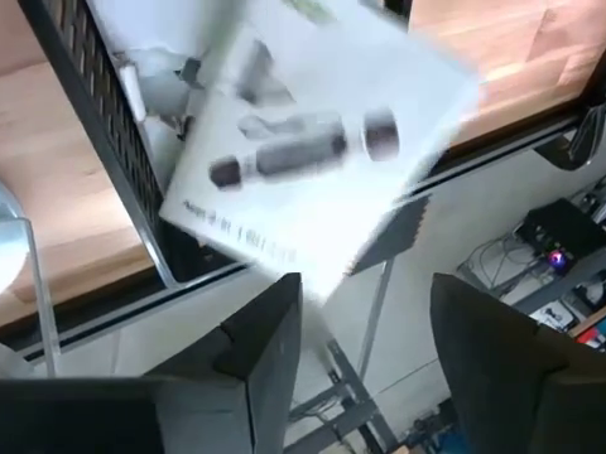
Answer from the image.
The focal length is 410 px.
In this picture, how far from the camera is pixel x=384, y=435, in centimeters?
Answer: roughly 252.1cm
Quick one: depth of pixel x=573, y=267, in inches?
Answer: roughly 106.1in
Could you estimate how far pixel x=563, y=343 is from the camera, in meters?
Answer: roughly 0.066m
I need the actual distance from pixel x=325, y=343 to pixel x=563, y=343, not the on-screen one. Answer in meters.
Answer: roughly 2.713m
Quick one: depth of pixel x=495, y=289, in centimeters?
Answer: roughly 299.3cm
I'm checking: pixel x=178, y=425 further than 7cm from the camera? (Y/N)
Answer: N
